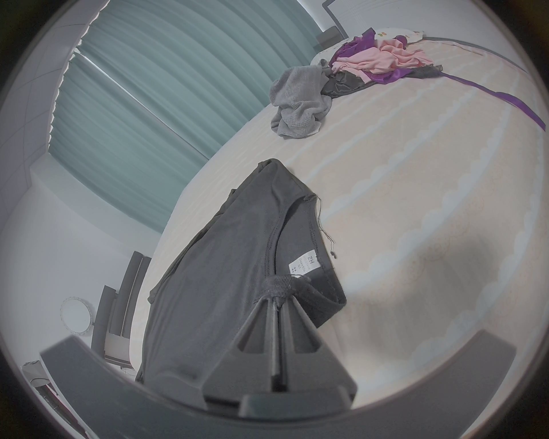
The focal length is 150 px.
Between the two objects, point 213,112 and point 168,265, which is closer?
point 168,265

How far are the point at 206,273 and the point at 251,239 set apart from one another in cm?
11.6

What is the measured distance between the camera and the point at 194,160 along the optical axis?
57.44 inches

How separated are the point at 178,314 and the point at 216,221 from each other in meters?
0.208

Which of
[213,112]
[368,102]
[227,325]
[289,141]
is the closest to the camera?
[227,325]

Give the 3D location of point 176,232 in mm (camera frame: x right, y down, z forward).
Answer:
(-442, 57, 593)

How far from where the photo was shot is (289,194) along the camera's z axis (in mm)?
194

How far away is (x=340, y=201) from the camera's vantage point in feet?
0.515

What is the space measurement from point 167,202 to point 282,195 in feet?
7.285

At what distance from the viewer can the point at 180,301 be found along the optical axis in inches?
9.83

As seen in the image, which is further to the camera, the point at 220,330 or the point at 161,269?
the point at 161,269

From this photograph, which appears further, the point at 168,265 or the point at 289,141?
the point at 168,265

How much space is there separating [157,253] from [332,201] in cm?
94.9

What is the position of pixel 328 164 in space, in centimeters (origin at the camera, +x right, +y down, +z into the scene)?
(7.8, -8.0, 19.8)

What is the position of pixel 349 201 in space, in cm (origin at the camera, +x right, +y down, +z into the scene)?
(8.2, -2.0, 15.0)

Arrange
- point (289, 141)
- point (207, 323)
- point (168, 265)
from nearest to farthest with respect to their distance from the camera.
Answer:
point (207, 323) → point (289, 141) → point (168, 265)

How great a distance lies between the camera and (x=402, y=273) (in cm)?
8.7

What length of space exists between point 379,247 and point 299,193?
0.364 feet

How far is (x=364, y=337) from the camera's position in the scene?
79 millimetres

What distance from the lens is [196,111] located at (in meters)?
1.104

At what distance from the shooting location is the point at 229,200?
29.3 centimetres

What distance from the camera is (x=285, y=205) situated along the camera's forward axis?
193mm

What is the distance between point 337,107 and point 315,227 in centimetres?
30.2
